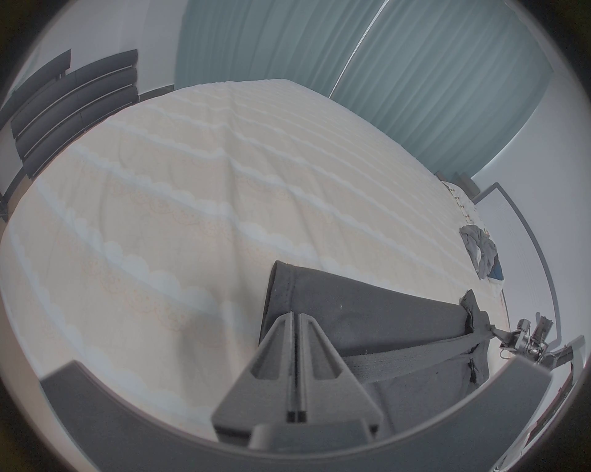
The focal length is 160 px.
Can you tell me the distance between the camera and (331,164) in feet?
0.898

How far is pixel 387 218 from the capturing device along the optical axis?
257 mm

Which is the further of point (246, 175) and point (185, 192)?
point (246, 175)

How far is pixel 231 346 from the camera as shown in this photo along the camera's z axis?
91 mm

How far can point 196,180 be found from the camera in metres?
0.151

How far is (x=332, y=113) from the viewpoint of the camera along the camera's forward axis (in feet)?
1.858

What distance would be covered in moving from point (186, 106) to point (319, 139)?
11.50 inches

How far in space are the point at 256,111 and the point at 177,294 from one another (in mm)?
381

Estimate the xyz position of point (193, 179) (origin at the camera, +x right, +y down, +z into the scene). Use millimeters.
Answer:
(-109, -61, 150)

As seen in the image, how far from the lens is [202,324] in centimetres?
9.1

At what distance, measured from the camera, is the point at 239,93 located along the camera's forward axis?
346 millimetres

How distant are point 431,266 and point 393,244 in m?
0.120

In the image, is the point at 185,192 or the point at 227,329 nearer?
the point at 227,329

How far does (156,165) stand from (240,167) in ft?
0.336

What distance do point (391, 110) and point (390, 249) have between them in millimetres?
1510

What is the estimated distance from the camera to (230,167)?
0.174 metres

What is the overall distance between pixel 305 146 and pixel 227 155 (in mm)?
156

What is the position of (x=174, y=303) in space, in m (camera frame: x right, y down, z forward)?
(-0.084, 0.047, 0.090)

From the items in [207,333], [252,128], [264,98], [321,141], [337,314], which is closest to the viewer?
[207,333]

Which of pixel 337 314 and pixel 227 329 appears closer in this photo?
pixel 227 329

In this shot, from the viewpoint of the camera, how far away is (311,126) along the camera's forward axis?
35.6 centimetres

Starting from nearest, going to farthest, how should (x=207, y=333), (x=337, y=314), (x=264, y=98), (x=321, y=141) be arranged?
(x=207, y=333), (x=337, y=314), (x=321, y=141), (x=264, y=98)

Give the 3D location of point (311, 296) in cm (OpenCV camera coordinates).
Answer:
(1.3, 4.7, 12.1)
